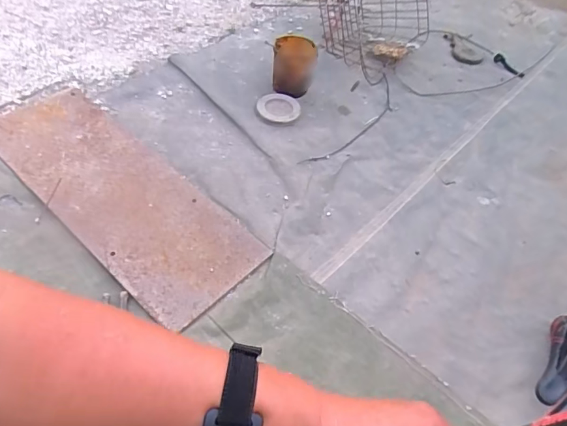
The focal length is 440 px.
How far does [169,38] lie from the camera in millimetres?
1434

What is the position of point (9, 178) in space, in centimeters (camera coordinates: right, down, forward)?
(-60.1, -7.7, 97.2)

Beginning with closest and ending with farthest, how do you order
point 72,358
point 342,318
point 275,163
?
point 72,358 → point 342,318 → point 275,163

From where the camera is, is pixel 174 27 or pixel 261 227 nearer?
pixel 261 227

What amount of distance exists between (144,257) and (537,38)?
4.806 ft

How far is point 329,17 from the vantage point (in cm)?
126.9

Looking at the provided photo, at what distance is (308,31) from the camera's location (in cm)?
149.6

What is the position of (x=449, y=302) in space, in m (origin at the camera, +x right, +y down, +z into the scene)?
(0.331, 0.179, 0.868)

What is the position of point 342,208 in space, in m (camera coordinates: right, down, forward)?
(0.137, -0.011, 1.005)

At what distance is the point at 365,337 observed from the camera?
810 mm

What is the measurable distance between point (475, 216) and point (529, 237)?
0.134 meters

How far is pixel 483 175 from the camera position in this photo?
108.7cm

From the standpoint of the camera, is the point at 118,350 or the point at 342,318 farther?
the point at 342,318

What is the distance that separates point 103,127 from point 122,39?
0.458m

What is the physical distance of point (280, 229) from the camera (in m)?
0.936

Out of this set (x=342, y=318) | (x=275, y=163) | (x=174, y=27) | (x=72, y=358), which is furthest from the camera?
(x=174, y=27)

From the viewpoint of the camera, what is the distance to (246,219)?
962 mm

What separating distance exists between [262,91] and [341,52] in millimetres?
309

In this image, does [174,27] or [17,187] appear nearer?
[17,187]

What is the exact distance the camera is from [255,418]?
0.270m

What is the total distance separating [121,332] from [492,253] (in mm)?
878

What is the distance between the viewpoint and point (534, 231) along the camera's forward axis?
1.015 m

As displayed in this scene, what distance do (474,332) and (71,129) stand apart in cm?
100.5
